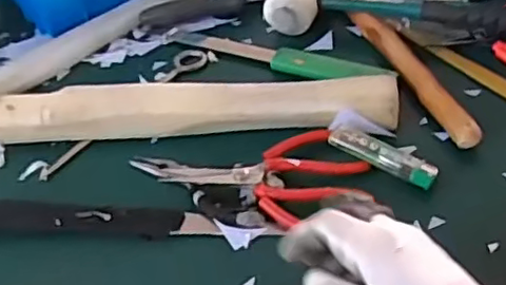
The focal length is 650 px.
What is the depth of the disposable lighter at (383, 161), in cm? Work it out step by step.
Opposite edges: (330, 131), (435, 180)
True size ~ 8.9 cm
Apparent size = sqrt((435 - 330)**2 + (180 - 131)**2) = 116 px
Depth = focal length * true size / apparent size = 650 * 8.9 / 116 = 49.9 cm
